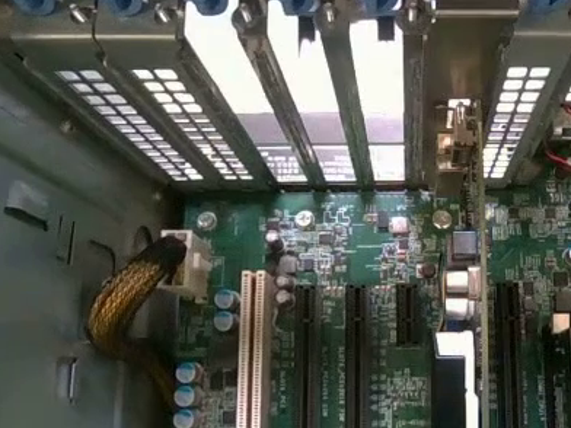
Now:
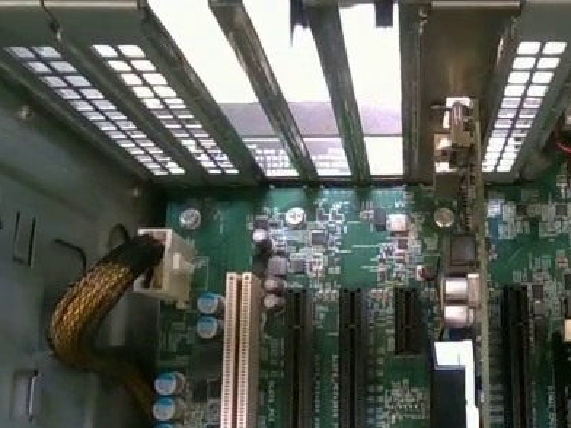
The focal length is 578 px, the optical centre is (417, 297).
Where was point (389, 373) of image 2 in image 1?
[391, 363]
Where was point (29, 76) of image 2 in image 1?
[73, 95]
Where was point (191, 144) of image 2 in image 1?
[211, 153]
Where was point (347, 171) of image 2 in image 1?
[352, 176]
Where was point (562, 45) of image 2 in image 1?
[547, 70]
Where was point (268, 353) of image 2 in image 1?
[280, 344]
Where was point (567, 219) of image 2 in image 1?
[556, 221]
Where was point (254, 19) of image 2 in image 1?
[275, 47]
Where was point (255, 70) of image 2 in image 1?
[274, 90]
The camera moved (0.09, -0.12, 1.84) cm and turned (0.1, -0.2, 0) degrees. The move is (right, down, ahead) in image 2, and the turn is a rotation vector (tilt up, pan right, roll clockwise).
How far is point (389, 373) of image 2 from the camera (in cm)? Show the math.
Same point in image 1: (391, 363)
Lens distortion: small
Corrected for the turn = (391, 363) rotated by (-0.1, 0.2, 0) degrees = (393, 364)
Shift in y = 364 − 373 = -9 px, too small to triangulate
Estimated depth ≈ 21.6 cm
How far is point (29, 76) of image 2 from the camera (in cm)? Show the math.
Same point in image 1: (73, 95)
Lens distortion: small
Corrected for the turn = (73, 95) rotated by (-0.1, 0.2, 0) degrees = (76, 97)
Shift in x = 76 − 29 = 47 px
Pixels from centre = 76 − 417 = -341 px
Depth = (focal length × move right − pixels from centre × move ahead) ÷ shift = (578 × 0.09 − (-341) × 1.84) ÷ 47 = (52.02 − (-627.44)) ÷ 47 = 679.46 ÷ 47 = 14.5 cm
